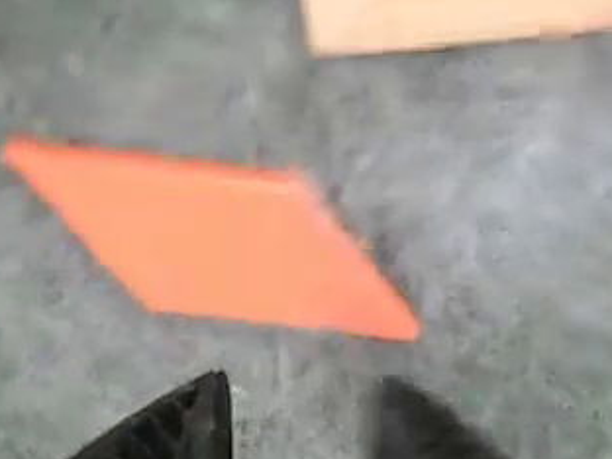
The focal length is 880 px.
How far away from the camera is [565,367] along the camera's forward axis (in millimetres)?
168

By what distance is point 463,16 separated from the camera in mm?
140

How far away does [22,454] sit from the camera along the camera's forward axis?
0.172 meters

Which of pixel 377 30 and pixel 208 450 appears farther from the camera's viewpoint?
pixel 377 30

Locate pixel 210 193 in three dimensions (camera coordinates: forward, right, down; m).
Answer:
(0.149, -0.016, -0.006)

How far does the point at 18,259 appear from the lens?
0.159m

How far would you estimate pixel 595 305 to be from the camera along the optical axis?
0.164 meters

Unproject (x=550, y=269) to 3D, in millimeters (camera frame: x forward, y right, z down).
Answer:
(161, 44, 7)

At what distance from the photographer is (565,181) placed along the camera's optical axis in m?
0.156

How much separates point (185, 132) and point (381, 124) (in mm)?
33

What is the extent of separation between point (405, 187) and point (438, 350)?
0.108 feet

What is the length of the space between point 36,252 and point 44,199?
0.010m

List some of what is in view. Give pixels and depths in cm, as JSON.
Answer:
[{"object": "orange parallelogram", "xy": [212, 238], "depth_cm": 15.2}]

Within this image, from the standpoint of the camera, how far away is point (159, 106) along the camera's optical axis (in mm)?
150

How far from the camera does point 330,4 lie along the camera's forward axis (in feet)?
0.449

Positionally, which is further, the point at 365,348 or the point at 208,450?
the point at 365,348

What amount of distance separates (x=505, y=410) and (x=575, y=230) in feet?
0.125
